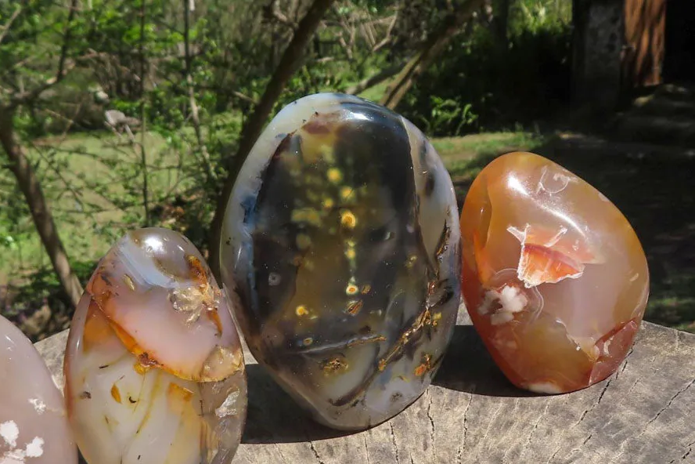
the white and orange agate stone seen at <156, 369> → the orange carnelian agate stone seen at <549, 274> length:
13.2 centimetres
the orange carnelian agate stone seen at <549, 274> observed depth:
39.3 centimetres
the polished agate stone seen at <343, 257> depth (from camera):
36.8 centimetres
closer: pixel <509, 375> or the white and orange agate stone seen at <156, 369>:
The white and orange agate stone seen at <156, 369>
